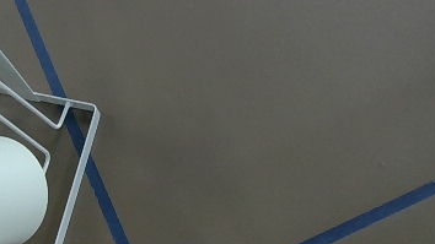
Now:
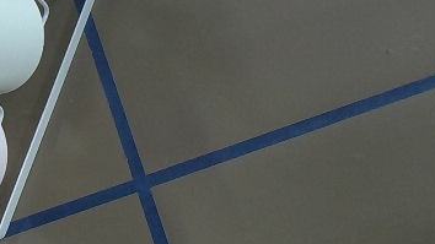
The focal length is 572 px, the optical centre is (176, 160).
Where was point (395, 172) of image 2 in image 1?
out of view
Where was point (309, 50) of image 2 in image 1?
[303, 170]
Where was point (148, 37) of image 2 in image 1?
[147, 171]
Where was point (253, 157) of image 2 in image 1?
out of view
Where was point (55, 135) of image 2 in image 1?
out of view
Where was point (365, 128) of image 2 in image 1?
[369, 241]
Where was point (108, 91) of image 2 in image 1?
[113, 228]
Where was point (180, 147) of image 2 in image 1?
out of view
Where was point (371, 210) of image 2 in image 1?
out of view
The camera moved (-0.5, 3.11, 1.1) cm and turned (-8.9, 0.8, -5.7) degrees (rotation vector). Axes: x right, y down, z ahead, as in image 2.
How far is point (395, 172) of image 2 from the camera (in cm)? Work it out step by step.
Match in image 1: out of view, so can't triangulate
Estimated depth ≈ 41.1 cm
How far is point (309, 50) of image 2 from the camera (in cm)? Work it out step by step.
Match in image 1: (303, 170)
Lens distortion: small
Corrected for the turn = (303, 170) rotated by (8.9, -0.8, 5.7) degrees = (298, 93)
Shift in y = 93 - 50 = 43 px
Pixels from centre = 93 - 160 = -67 px
Depth = (focal length × move down - pixels from centre × move ahead) / shift = (572 × 3.11 - (-67) × 1.1) / 43 = (1778.92 - (-73.7)) / 43 = 1852.62 / 43 = 43.1 cm
